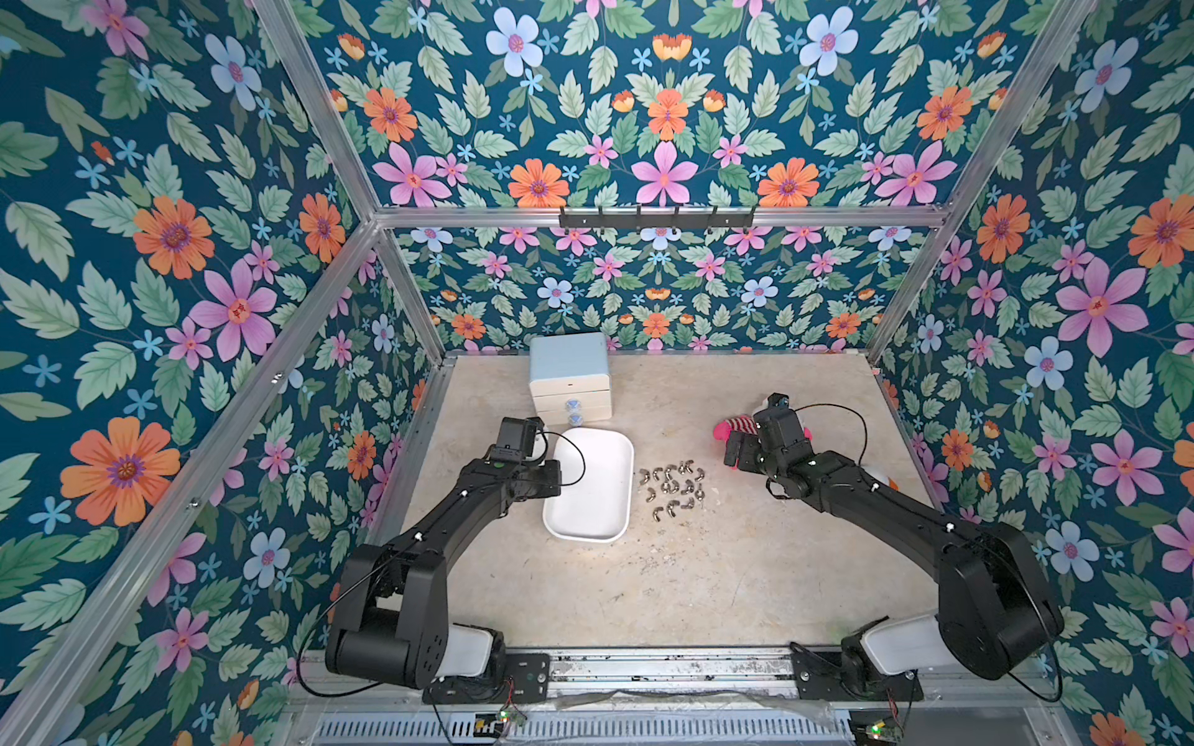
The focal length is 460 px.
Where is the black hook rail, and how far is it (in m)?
(601, 220), 0.939 m
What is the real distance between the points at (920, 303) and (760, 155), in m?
0.546
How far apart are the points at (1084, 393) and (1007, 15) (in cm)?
59.7
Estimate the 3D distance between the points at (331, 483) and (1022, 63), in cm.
141.5
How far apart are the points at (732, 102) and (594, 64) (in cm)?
24.4
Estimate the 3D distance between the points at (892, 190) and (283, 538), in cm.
128.7
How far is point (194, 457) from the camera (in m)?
0.573
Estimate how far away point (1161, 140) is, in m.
0.588
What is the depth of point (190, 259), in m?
0.586
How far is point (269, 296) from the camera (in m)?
0.713
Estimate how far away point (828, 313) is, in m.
1.169
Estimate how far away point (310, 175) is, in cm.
79.4
